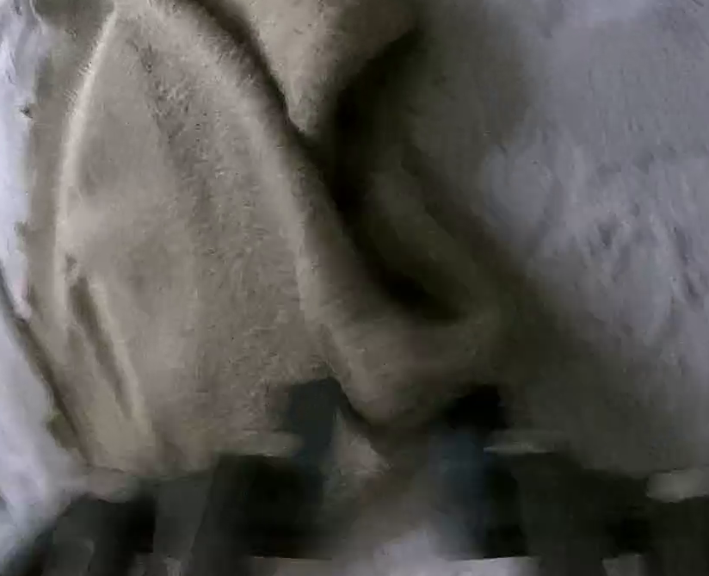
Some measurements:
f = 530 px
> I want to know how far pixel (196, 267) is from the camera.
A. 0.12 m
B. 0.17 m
B
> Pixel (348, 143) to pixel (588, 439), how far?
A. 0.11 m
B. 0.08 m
B
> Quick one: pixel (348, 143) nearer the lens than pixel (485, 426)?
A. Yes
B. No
B
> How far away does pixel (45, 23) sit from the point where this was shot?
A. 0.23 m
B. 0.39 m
A
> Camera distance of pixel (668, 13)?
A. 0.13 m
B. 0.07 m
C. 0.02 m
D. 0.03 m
B
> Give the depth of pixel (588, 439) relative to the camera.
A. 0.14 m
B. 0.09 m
B
